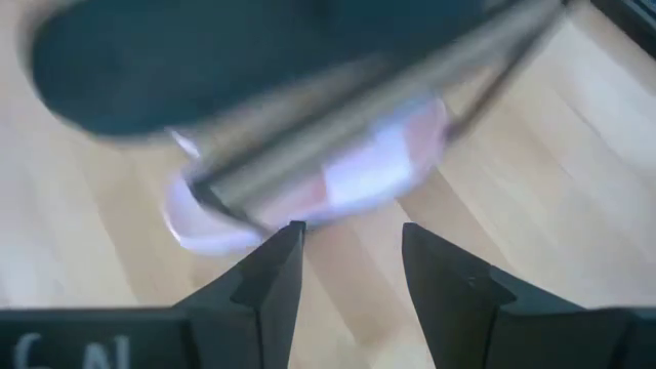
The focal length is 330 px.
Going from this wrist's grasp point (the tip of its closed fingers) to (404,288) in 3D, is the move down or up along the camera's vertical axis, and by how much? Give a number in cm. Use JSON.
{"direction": "down", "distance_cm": 6.9}

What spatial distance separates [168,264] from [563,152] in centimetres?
37.2

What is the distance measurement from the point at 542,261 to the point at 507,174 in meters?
0.079

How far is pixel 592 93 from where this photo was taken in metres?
0.317

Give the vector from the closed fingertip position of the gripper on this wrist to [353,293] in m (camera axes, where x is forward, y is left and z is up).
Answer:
(0.170, -0.010, -0.074)

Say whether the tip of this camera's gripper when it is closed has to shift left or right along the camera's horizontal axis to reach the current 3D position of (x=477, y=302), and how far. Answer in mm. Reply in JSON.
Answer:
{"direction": "right", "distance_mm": 19}

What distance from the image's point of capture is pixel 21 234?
31.4 centimetres

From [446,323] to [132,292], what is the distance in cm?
30.0

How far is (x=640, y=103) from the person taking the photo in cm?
31.2

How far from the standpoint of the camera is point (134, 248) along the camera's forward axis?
0.994ft

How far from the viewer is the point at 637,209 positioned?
0.931ft

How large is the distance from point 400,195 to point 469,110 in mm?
110

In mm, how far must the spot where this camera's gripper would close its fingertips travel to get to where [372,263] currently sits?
185

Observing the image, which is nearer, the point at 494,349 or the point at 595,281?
the point at 494,349

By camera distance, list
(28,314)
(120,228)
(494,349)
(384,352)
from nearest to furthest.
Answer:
(28,314) → (494,349) → (384,352) → (120,228)

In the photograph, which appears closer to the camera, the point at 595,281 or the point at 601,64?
the point at 595,281

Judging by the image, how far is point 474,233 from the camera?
28.7cm

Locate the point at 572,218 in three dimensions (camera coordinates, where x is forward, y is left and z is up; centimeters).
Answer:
(28.5, -21.0, -3.1)

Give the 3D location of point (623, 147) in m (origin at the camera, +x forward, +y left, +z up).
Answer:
(0.300, -0.268, 0.033)

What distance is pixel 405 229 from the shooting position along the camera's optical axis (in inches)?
4.16

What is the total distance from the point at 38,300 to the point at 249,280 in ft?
1.128

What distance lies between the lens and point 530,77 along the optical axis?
0.326m

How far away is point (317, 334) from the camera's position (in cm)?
27.2

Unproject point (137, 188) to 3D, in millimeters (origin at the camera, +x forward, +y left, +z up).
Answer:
(320, 185, -5)

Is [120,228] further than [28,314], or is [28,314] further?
[120,228]

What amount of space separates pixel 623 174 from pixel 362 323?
0.265m

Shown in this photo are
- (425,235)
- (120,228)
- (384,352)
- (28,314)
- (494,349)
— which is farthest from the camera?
(120,228)
